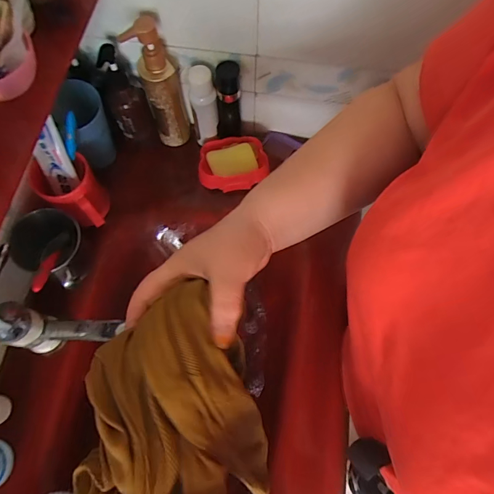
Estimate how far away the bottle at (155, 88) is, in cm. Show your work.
Edges: (133, 23), (186, 142)
Actual size ≈ 20.3 cm
Size in the image = √((186 − 133)² + (142 − 23)²) = 130 px
Focal length ≈ 370 px
Depth = focal length × actual size / size in the image = 370 × 20.3 / 130 = 57.8 cm
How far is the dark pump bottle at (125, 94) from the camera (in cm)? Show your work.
Edges: (104, 44), (143, 144)
Actual size ≈ 17.3 cm
Size in the image = √((143 − 104)² + (144 − 44)²) = 107 px
Depth = focal length × actual size / size in the image = 370 × 17.3 / 107 = 59.8 cm
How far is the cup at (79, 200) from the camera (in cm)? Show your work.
Edges: (33, 158), (109, 209)
Actual size ≈ 14.1 cm
Size in the image = √((109 − 33)² + (209 − 158)²) = 92 px
Depth = focal length × actual size / size in the image = 370 × 14.1 / 92 = 56.7 cm
